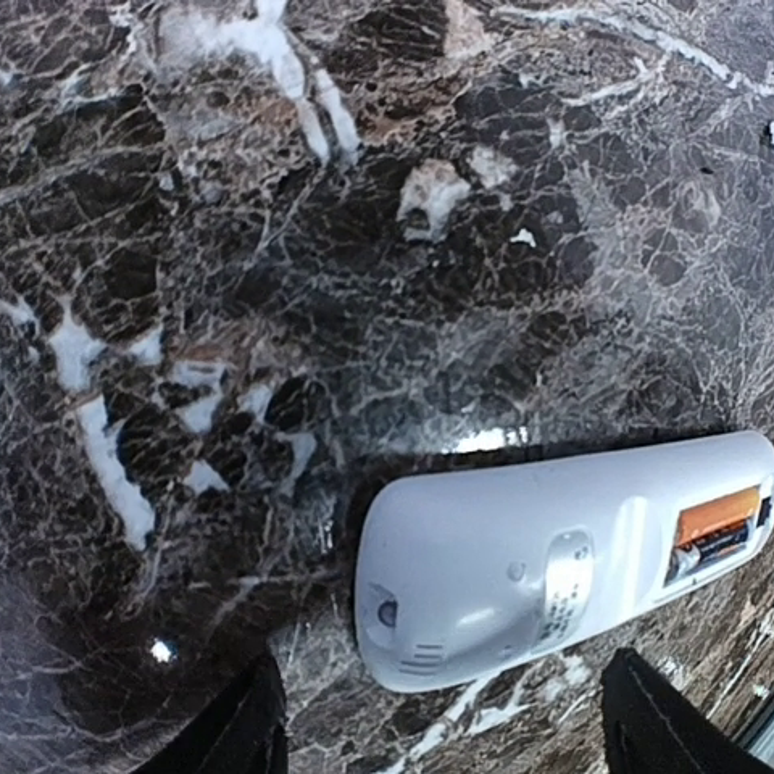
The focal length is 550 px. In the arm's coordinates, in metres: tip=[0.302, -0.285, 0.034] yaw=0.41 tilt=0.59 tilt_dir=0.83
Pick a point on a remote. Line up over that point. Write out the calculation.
Remote: pixel (528, 565)
Spot straight below the gripper: (446, 681)
Offset right in the image: about 0.016 m
Offset up in the image: about 0.021 m
Image right, in the arm's axes = (cos(yaw), sin(yaw)) = (cos(0.41), sin(0.41)) = (0.917, 0.399)
Image up, in the arm's axes = (-sin(yaw), cos(yaw)) = (-0.399, 0.917)
Move = offset right * image right + offset up * image up = 0.016 * (0.917, 0.399) + 0.021 * (-0.399, 0.917) = (0.006, 0.026) m
Goal = tip + move = (0.302, -0.285) + (0.006, 0.026) = (0.308, -0.259) m
Distance to move = sqrt(0.006^2 + 0.026^2) = 0.027 m
Lined up before the move (within 0.02 m)? 0.027 >= 0.02, so no
